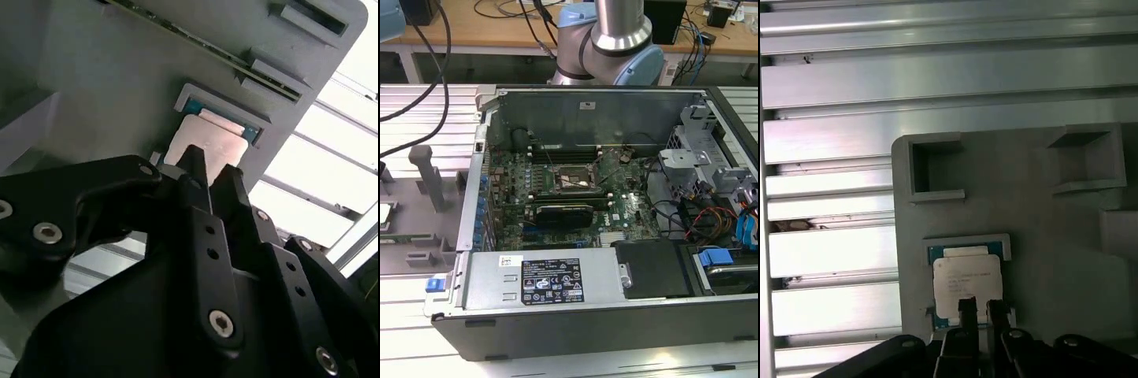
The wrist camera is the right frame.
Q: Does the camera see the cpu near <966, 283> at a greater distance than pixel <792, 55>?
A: no
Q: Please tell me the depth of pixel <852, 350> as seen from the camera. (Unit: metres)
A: 0.214 m
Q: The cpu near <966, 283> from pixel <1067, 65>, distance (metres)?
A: 0.169 m
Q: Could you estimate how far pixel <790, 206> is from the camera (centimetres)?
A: 22.3 cm
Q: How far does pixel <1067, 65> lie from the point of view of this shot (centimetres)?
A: 22.3 cm
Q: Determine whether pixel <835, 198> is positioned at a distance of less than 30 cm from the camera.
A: yes
